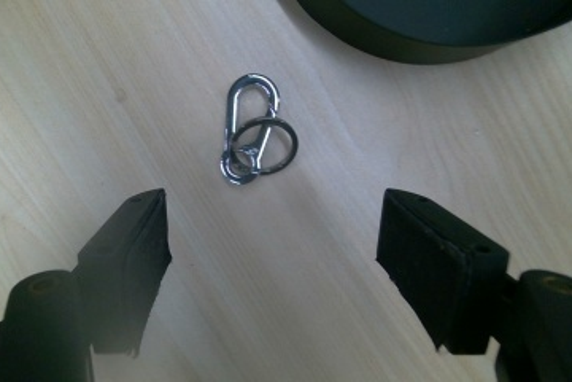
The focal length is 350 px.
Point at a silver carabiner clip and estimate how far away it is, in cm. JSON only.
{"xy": [242, 177], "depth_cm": 15.7}
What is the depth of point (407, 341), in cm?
16.7
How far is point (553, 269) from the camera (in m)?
0.16
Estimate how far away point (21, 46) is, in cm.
15.7
